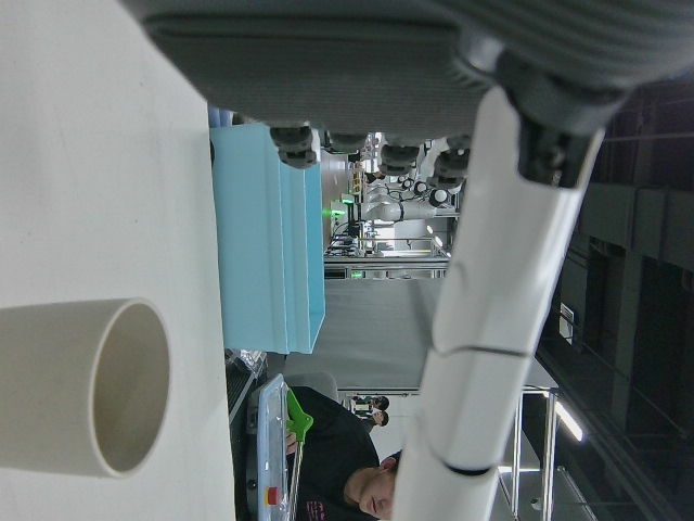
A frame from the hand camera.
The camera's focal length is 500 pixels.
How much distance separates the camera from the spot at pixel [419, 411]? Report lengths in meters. 0.109 meters.
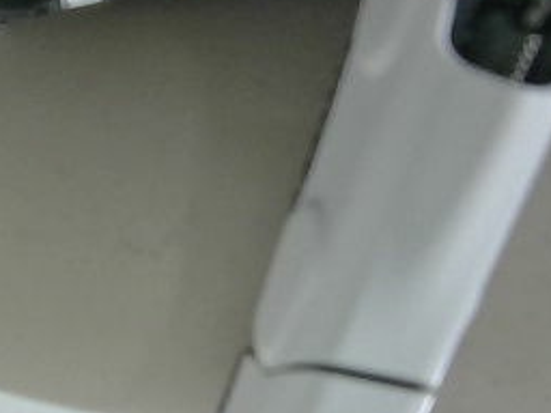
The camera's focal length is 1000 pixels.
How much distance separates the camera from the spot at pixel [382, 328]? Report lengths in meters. 0.089 meters.
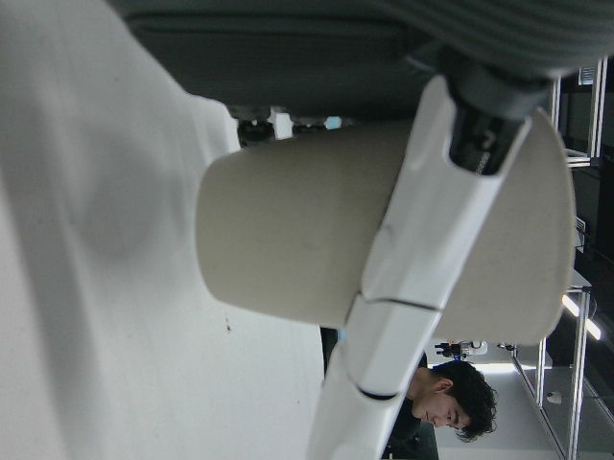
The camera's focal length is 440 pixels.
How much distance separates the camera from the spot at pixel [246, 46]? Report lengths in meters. 0.080 meters.
